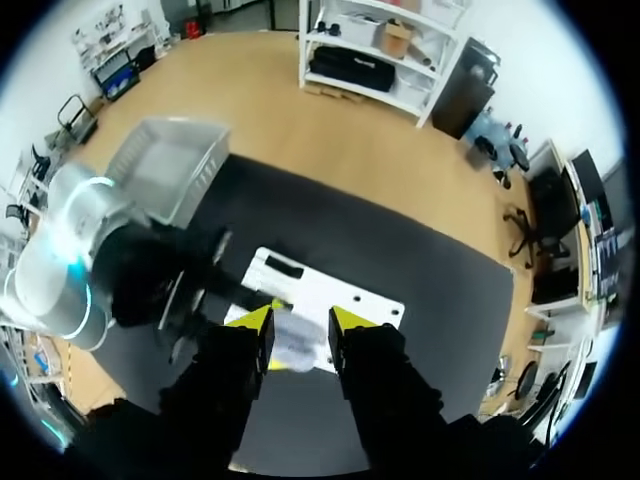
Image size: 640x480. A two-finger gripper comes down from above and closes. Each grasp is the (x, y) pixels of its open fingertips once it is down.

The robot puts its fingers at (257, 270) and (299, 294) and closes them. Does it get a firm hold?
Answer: No

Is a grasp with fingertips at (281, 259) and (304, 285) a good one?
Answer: No

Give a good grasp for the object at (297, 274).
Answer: [[279, 279], [288, 258]]

